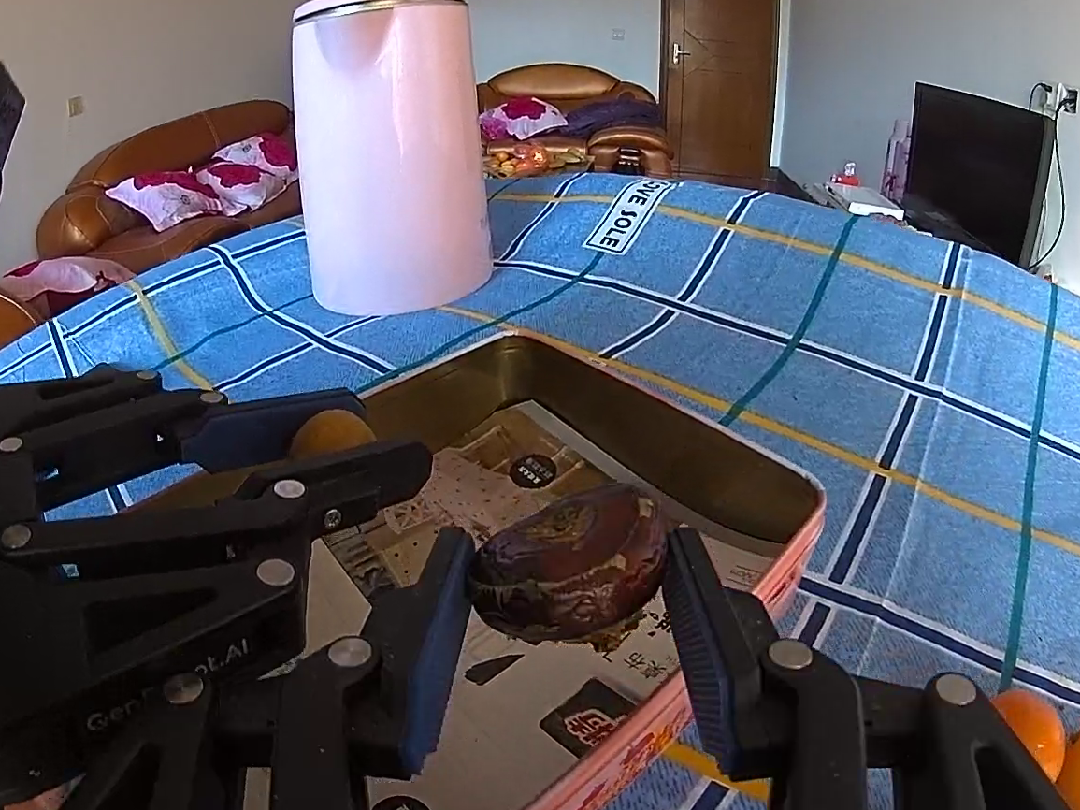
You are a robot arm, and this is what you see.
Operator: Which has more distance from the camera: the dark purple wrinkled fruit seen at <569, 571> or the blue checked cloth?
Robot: The blue checked cloth is further.
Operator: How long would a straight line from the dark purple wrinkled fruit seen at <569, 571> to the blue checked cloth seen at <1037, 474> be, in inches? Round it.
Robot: About 11 inches, straight-line.
